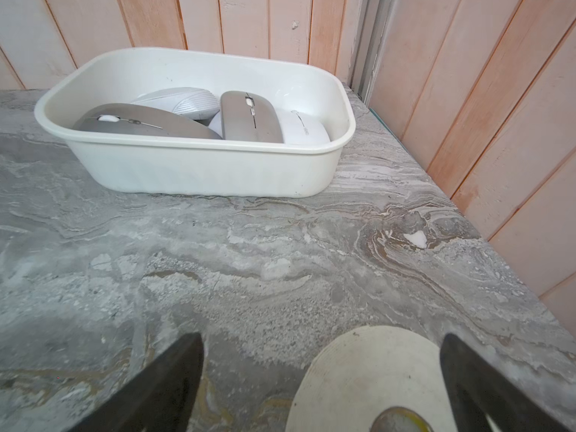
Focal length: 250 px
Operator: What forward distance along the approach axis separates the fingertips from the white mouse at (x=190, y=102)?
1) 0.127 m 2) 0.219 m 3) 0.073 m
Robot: 2) 0.219 m
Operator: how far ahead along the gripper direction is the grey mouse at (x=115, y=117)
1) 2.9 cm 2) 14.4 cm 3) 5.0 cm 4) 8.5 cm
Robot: 2) 14.4 cm
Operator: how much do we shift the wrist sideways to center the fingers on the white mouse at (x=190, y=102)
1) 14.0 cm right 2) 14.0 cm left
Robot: 2) 14.0 cm left
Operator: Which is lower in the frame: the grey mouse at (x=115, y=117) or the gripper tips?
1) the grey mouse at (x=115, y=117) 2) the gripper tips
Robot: 2) the gripper tips
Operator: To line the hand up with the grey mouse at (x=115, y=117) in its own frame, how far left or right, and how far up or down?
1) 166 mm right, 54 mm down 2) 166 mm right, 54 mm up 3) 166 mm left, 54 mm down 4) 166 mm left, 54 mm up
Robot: 4) 166 mm left, 54 mm up
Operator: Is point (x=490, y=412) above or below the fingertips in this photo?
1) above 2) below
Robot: 2) below
